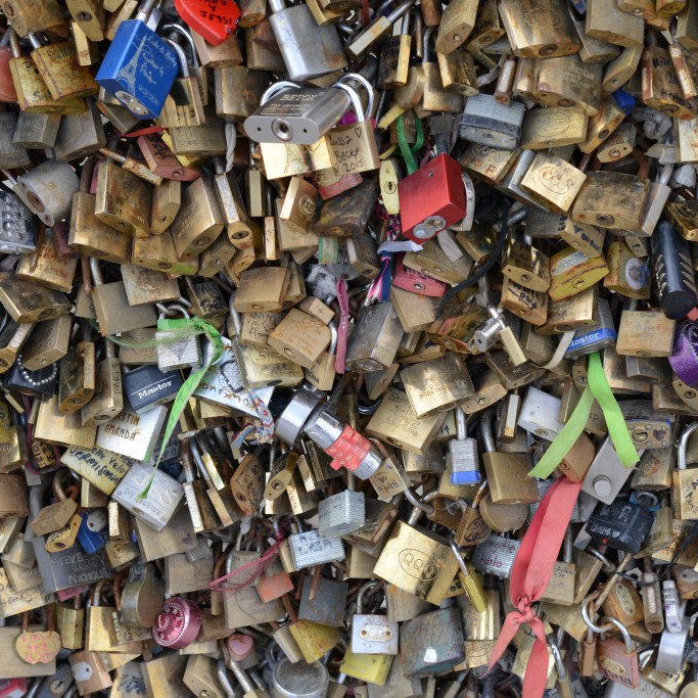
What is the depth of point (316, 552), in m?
2.258
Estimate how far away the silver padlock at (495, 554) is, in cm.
227.7
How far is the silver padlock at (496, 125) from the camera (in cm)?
191.2
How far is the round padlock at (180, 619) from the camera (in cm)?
233.8
